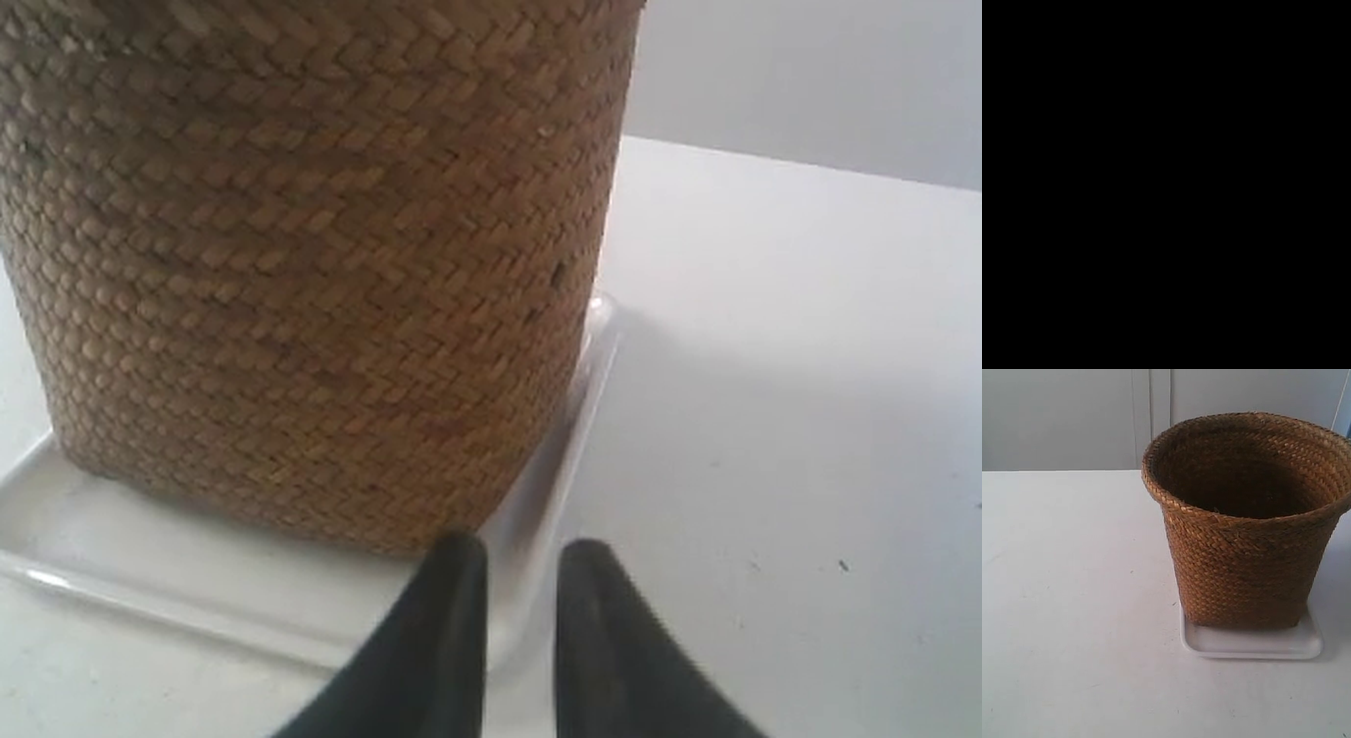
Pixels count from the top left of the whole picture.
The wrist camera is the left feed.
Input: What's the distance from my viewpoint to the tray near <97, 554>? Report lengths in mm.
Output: 348
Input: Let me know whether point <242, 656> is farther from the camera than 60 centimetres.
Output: No
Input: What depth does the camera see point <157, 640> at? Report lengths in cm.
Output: 32
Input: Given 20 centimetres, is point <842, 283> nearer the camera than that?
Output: No
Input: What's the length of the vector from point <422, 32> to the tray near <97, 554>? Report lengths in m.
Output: 0.22
